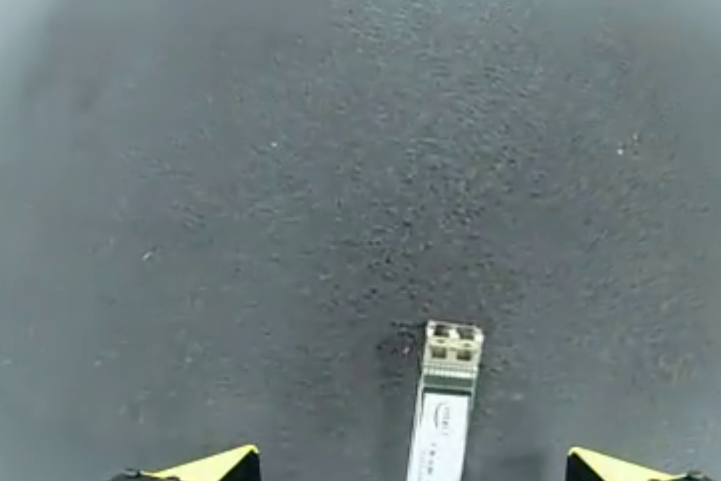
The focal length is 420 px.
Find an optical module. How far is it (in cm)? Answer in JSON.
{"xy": [436, 448], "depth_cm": 9.7}
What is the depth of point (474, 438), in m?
0.105
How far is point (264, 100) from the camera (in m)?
0.104
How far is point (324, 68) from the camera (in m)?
0.104
